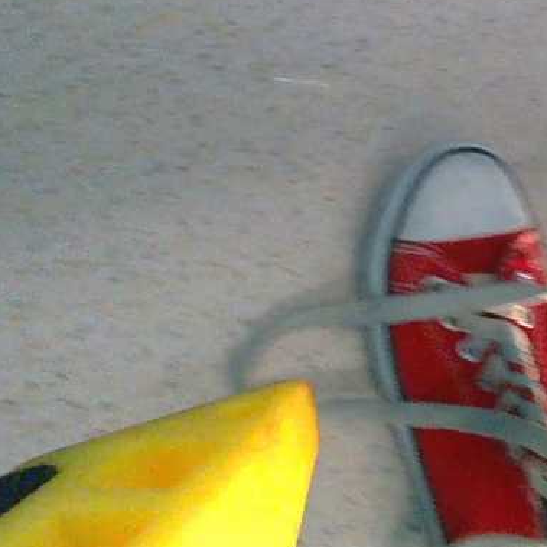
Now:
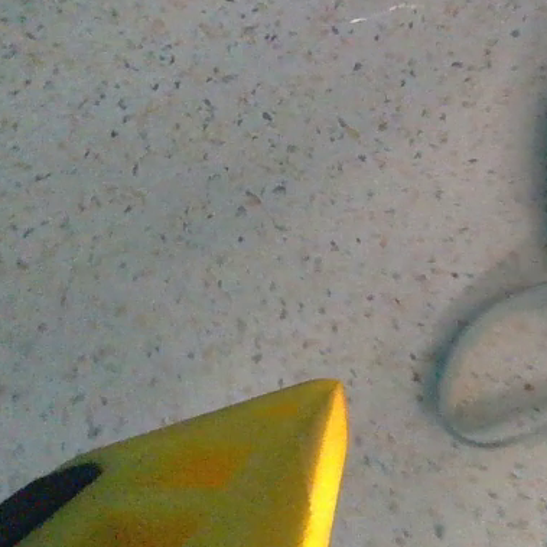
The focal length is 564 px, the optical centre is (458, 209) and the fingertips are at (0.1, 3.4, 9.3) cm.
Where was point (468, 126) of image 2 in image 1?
[335, 175]
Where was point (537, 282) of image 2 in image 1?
[339, 297]
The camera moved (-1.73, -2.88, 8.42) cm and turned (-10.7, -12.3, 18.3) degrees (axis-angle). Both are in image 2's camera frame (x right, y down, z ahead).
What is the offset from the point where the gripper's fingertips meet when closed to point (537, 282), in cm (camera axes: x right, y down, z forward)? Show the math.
Match in image 1: (339, 297)
Lens distortion: small
Without the rotation = (339, 297) rotated by (10.7, 12.3, -18.3) degrees = (477, 205)
Disparity in y = 205 − 282 = -77 px
Pixels from centre = 205 − 209 = -4 px
Depth = (focal length × move down − pixels from centre × move ahead) ÷ disparity = (564 × (-2.88) − (-4) × 8.42) ÷ (-77) = (-1624.32 − (-33.68)) ÷ (-77) = -1590.64 ÷ (-77) = 20.7 cm
Right of the camera = (x − centre x) × depth ÷ focal length = (537 − 458) × 20.7 ÷ 564 = 2.9 cm
Down from the camera = (y − centre y) × depth ÷ focal length = (282 − 209) × 20.7 ÷ 564 = 2.7 cm
From the fingertips = (right, down, depth) − fingertips = (2.9, 2.7, 20.7) − (0.1, 3.4, 9.3) = (2.8, -0.7, 11.4) cm
Is that point where the fingertips would close? no
